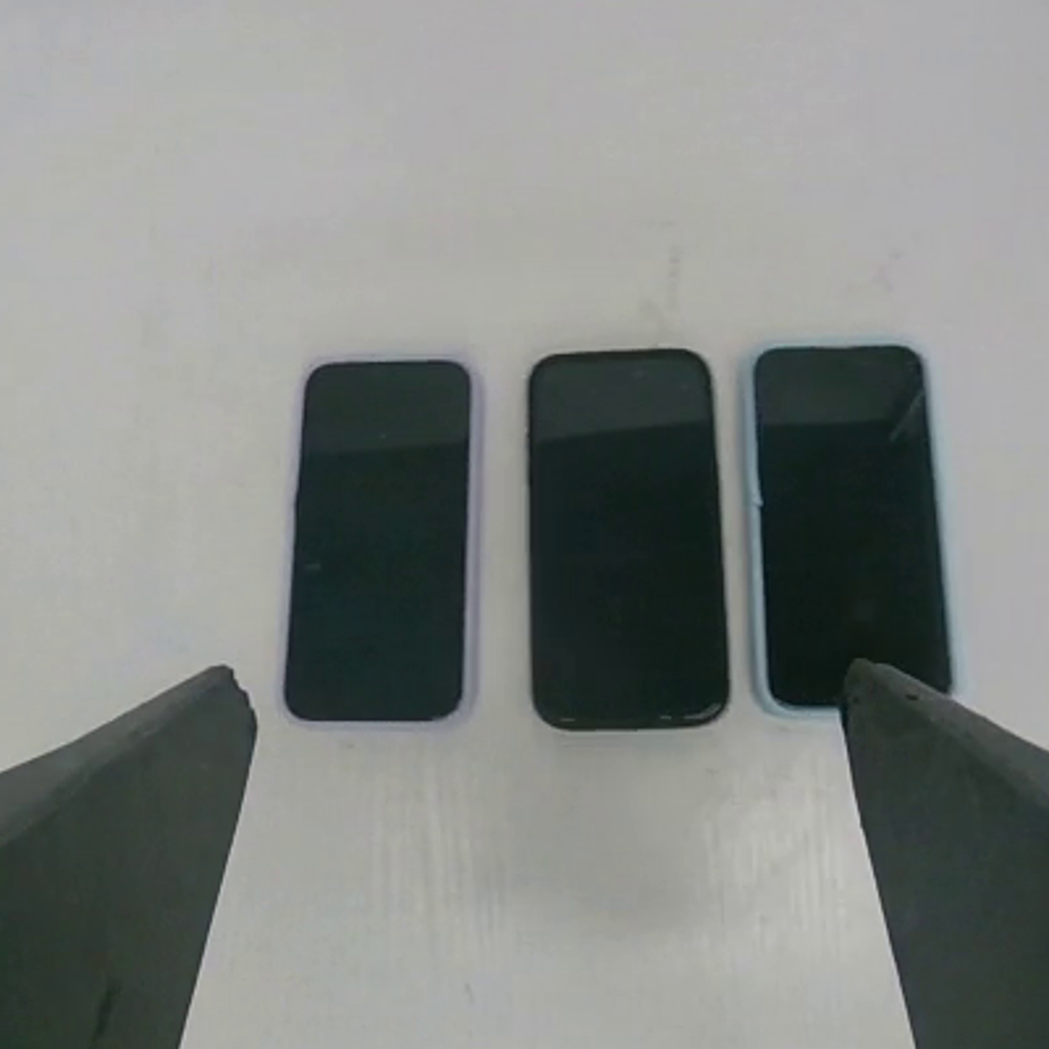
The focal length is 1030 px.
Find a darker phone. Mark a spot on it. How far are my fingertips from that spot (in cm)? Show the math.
Where the fingertips would meet: pixel (546, 688), depth ≈ 14.9 cm
Darker phone: pixel (848, 565), depth ≈ 39.1 cm
Ahead = object depth − fingertip depth = 39.1 − 14.9 = 24.2 cm
Right of the fingertips ≈ 11.3 cm
Down from the fingertips ≈ -1.8 cm
Total distance = √(ahead² + right² + down²) = √(24.2² + 11.3² + (-1.8)²) = 26.8 cm
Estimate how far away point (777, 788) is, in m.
0.38
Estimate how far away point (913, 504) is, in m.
0.40
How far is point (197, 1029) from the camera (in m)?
0.37
